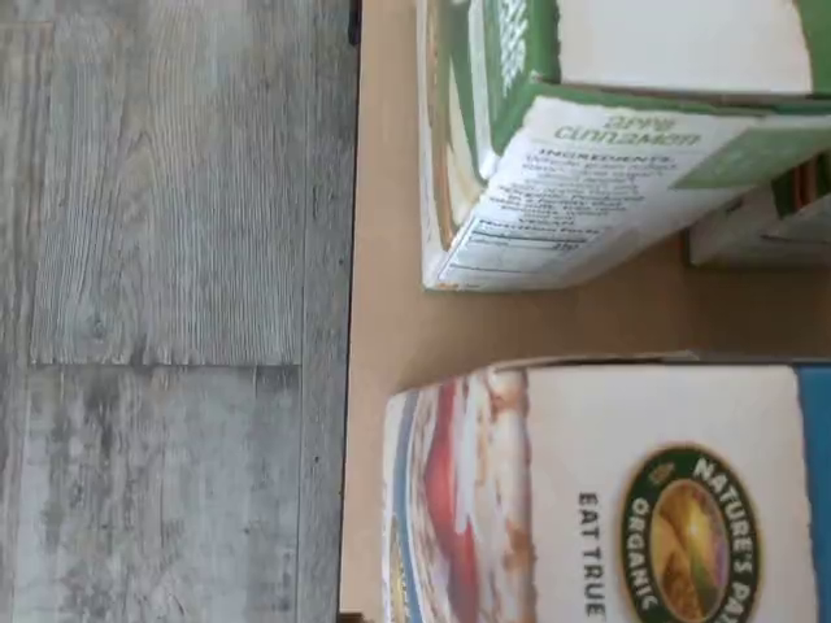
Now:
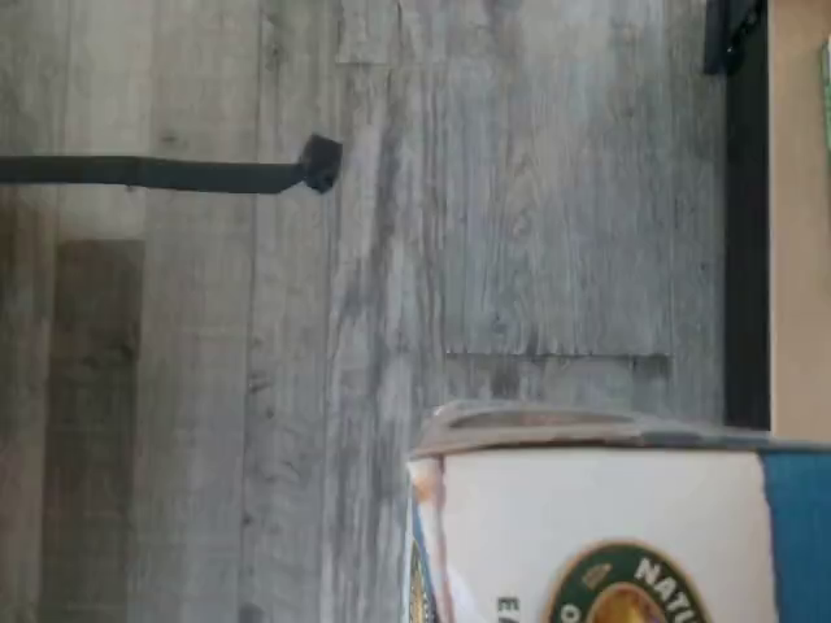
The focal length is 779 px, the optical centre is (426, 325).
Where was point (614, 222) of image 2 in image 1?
[244, 210]
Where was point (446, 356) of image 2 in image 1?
[31, 366]
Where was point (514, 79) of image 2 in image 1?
[134, 42]
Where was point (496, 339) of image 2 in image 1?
[94, 346]
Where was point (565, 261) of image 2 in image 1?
[183, 254]
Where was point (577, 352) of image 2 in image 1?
[191, 361]
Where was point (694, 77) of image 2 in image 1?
[340, 48]
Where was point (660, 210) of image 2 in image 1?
[296, 198]
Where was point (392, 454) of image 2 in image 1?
out of view
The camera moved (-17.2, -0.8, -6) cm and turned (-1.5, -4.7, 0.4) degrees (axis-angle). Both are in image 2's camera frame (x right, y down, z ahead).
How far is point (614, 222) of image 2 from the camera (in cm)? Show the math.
In image 1: (244, 210)
Lens distortion: small
Without the rotation = (244, 210) rotated by (1.5, 4.7, -0.4) degrees = (309, 192)
Disparity in x = 309 − 614 = -305 px
Pixels from centre = 309 − 426 = -117 px
Depth = (focal length × move right − pixels from centre × move ahead) / disparity = (779 × (-17.2) − (-117) × (-6)) / (-305) = (-13398.8 − 702) / (-305) = -14100.8 / (-305) = 46.2 cm
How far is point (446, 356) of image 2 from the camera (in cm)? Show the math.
In image 1: (31, 366)
Lens distortion: small
Without the rotation = (31, 366) rotated by (1.5, 4.7, -0.4) degrees = (109, 347)
Disparity in x = 109 − 446 = -337 px
Pixels from centre = 109 − 426 = -317 px
Depth = (focal length × move right − pixels from centre × move ahead) / disparity = (779 × (-17.2) − (-317) × (-6)) / (-337) = (-13398.8 − 1902) / (-337) = -15300.8 / (-337) = 45.4 cm
